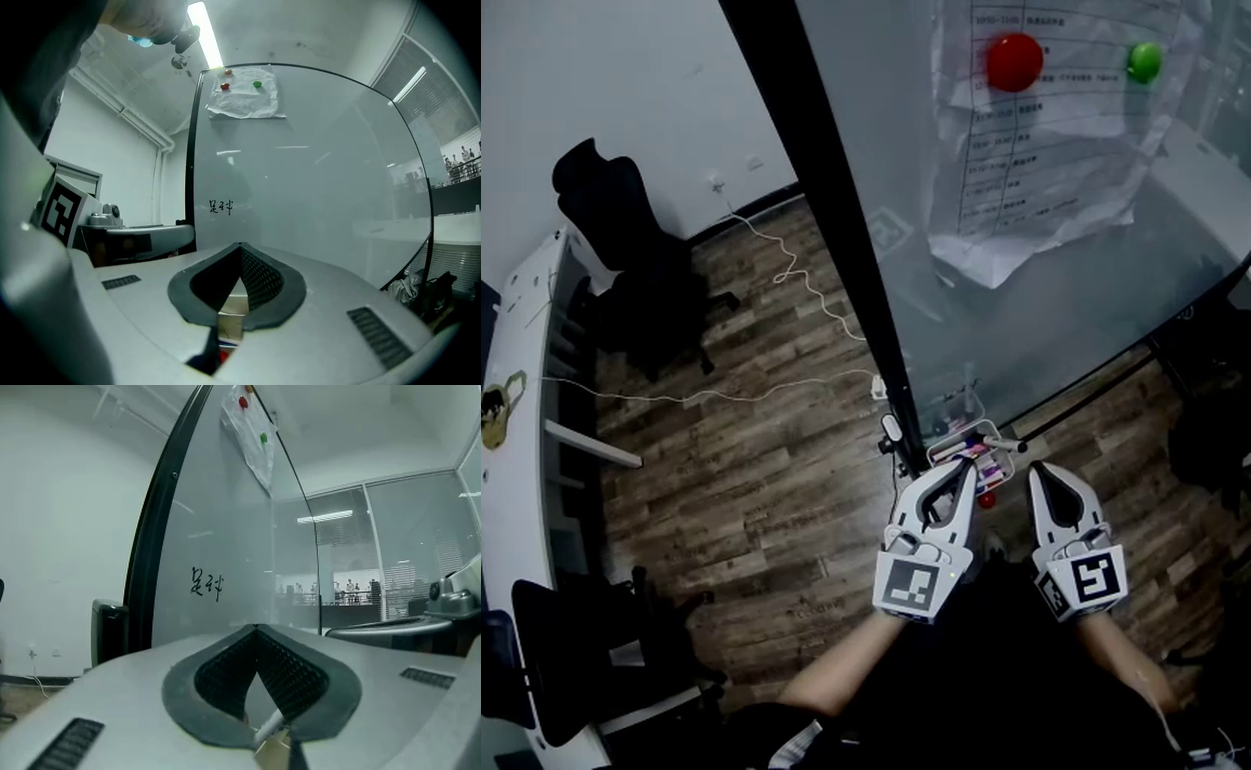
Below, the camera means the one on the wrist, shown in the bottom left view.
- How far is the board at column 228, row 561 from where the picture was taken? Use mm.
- Close to 197 mm.
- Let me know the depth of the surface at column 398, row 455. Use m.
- Roughly 1.084 m from the viewpoint.
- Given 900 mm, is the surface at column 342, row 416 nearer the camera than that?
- no
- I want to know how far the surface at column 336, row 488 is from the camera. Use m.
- Roughly 1.545 m.
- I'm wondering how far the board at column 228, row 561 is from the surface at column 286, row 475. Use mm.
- About 451 mm.
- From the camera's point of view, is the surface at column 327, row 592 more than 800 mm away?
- yes
